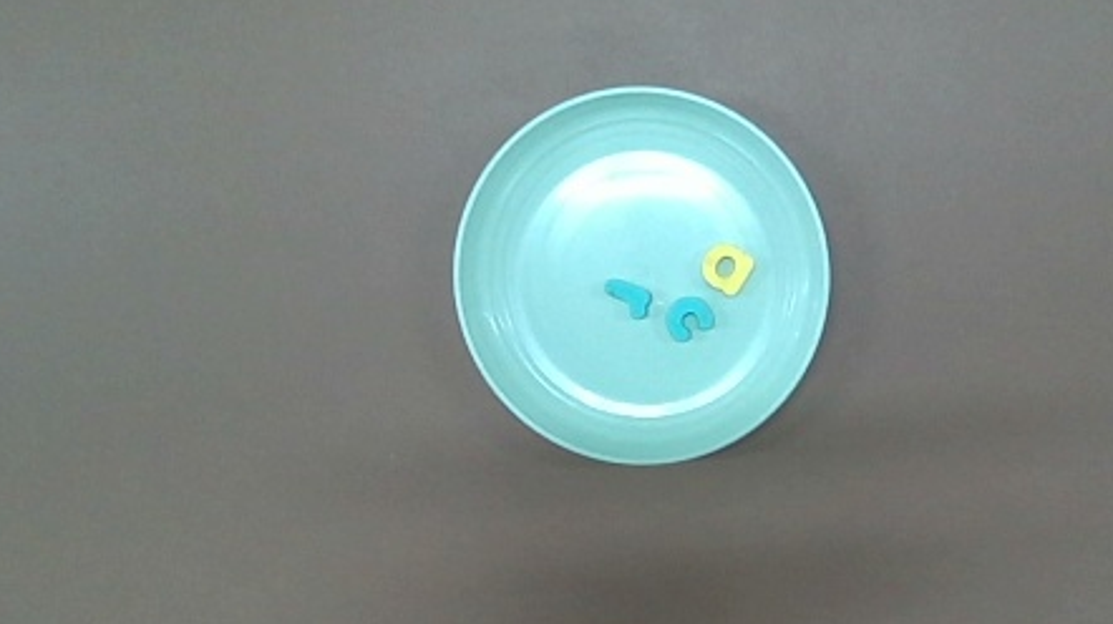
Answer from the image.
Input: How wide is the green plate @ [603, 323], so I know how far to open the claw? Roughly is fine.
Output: About 20 cm
